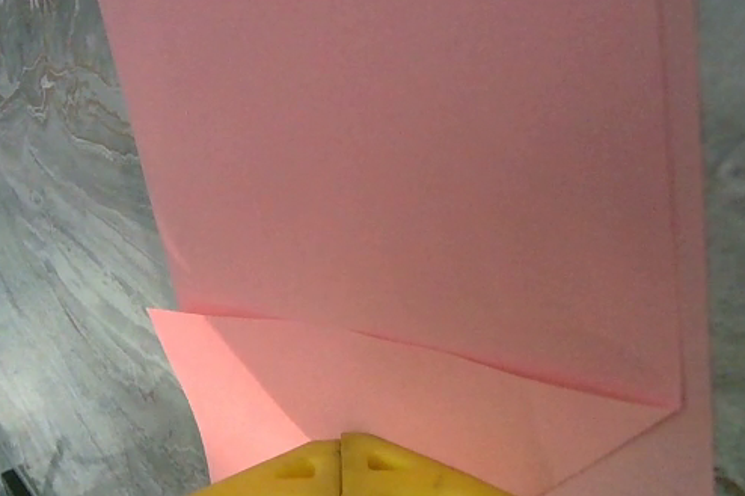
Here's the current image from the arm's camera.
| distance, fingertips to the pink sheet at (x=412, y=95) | 6 cm |
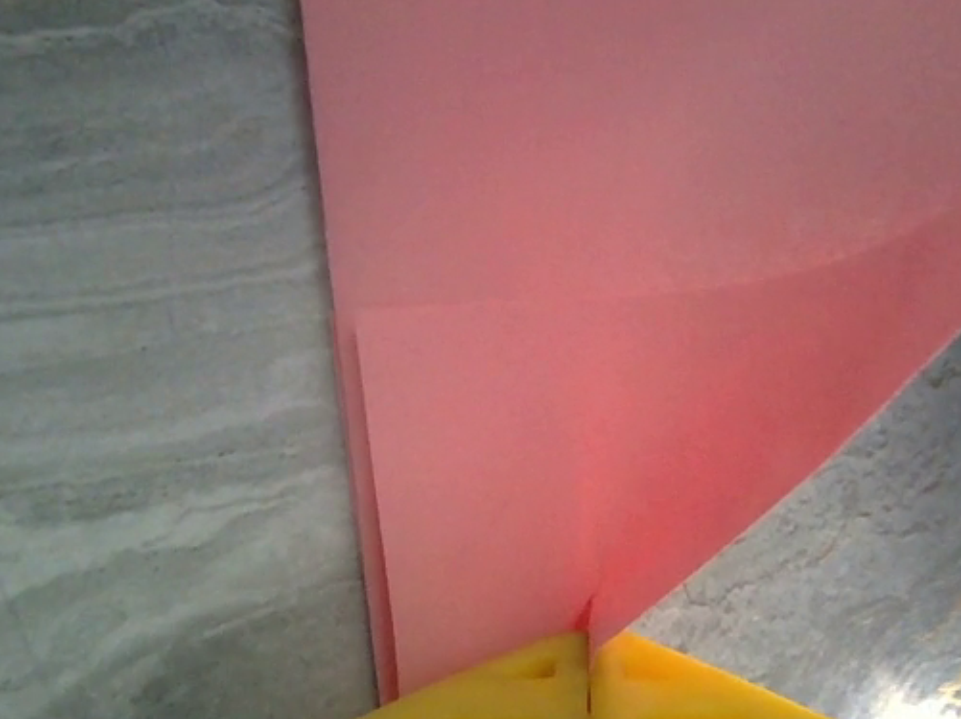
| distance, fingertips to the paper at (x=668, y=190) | 7 cm |
